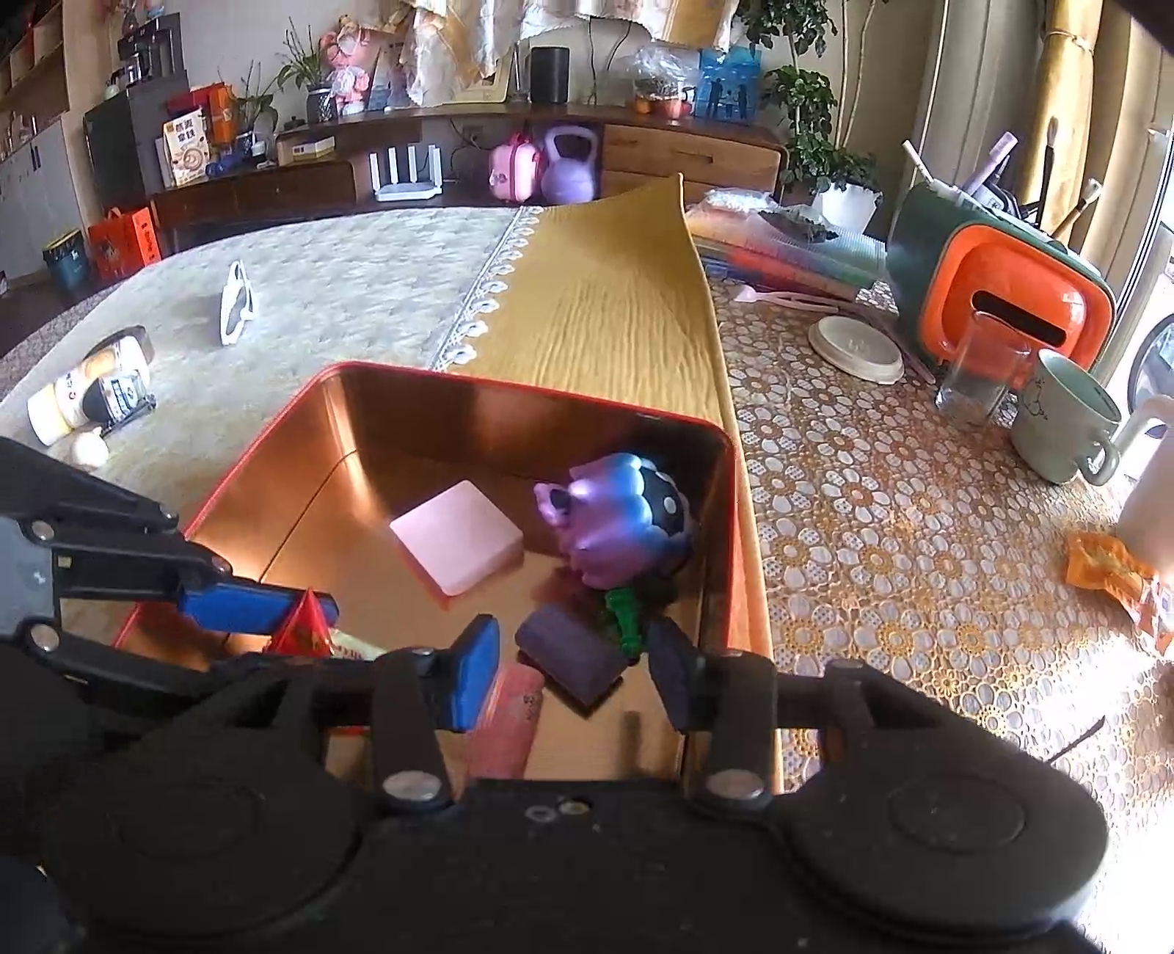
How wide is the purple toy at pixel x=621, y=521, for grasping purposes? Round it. 5 cm
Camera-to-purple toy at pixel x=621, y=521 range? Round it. 18 cm
